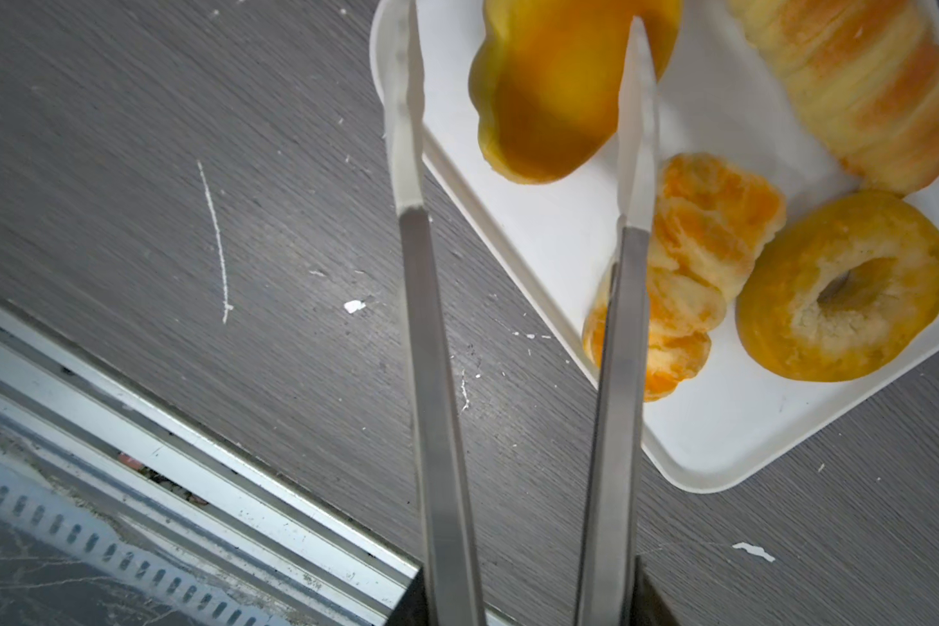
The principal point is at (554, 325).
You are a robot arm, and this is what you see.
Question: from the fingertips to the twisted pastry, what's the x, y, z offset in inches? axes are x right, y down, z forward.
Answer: (2.9, -3.2, 3.9)

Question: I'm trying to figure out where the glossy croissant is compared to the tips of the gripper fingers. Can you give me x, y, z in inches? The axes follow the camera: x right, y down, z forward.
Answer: (0.5, -5.5, 2.5)

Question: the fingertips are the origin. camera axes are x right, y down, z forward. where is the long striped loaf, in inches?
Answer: (5.5, -6.1, 3.5)

